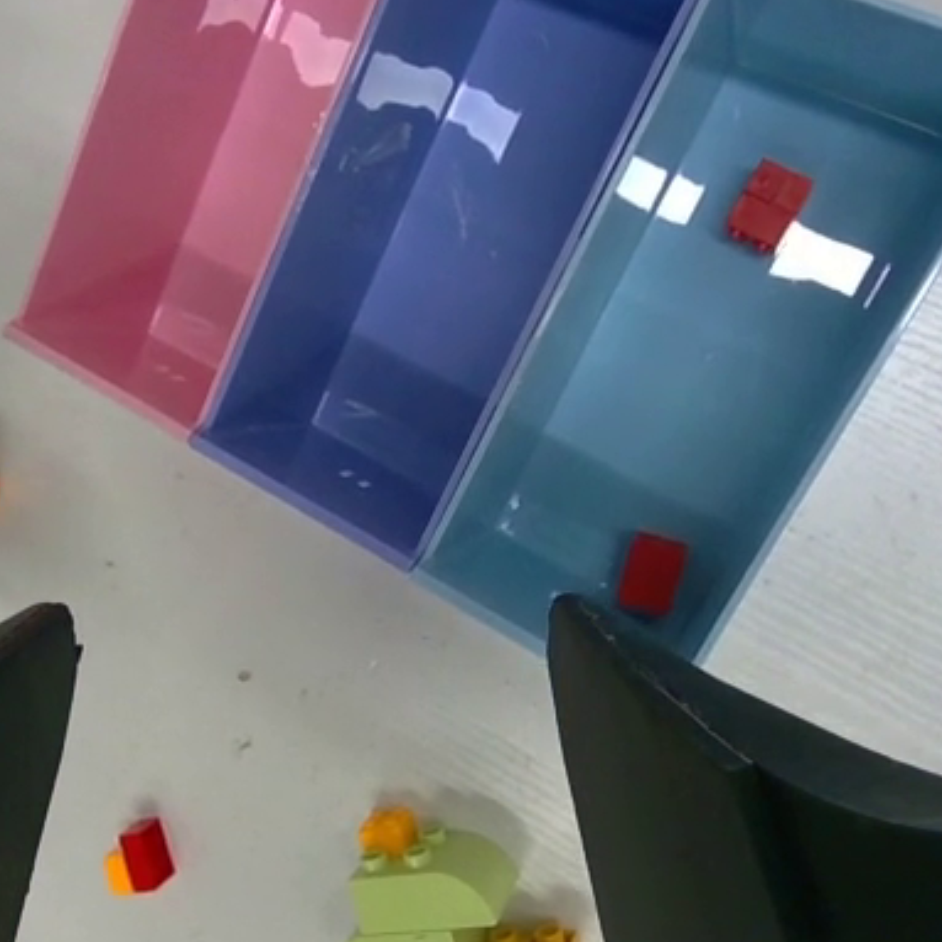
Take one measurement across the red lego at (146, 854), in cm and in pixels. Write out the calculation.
Actual size ≈ 2.7 cm
Endpoints: (136, 821), (157, 889)
Size in pixels = √((157 − 136)² + (889 − 821)²) = 71 px
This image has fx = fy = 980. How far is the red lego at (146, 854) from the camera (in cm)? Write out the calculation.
Distance = focal length × actual size / size in pixels = 980 × 2.7 / 71 = 37.3 cm
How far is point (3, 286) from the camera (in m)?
0.39
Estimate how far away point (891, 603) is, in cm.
28.1
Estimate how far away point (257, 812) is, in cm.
36.9
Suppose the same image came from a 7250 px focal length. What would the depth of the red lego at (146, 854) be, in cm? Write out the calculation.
Distance = focal length × actual size / size in pixels = 7250 × 2.7 / 71 = 275.7 cm
